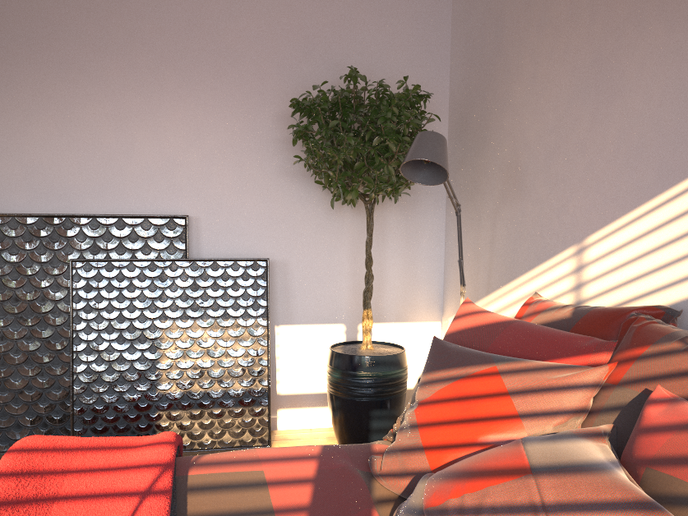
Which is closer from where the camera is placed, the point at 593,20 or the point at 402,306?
the point at 593,20

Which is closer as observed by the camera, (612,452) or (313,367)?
(612,452)

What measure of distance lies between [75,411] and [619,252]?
2.72 meters

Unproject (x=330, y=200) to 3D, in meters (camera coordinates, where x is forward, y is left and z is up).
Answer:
(4.17, 0.08, 0.33)

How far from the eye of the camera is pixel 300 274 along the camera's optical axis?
417 centimetres

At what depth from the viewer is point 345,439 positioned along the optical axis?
382 cm

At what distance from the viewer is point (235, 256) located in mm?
4076

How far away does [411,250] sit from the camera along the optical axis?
4301 millimetres

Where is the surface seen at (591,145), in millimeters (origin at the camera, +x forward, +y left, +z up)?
(2801, -947, 432)

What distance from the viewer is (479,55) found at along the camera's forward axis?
384cm

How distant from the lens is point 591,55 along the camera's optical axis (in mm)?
2805

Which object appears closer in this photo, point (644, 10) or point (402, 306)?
point (644, 10)

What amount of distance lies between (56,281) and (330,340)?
5.02ft

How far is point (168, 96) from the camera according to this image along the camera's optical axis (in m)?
3.93

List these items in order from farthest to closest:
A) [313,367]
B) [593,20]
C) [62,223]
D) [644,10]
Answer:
[313,367]
[62,223]
[593,20]
[644,10]

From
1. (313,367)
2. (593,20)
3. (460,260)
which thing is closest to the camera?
(593,20)

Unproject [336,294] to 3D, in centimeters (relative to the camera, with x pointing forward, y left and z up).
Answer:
(422, 4, -21)

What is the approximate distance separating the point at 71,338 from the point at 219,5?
192cm

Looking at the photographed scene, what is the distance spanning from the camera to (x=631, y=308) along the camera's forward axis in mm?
2267

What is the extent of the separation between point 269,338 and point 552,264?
5.22 feet

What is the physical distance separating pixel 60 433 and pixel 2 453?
29 cm

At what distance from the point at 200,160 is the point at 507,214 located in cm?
168

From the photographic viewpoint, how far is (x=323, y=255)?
4.19m
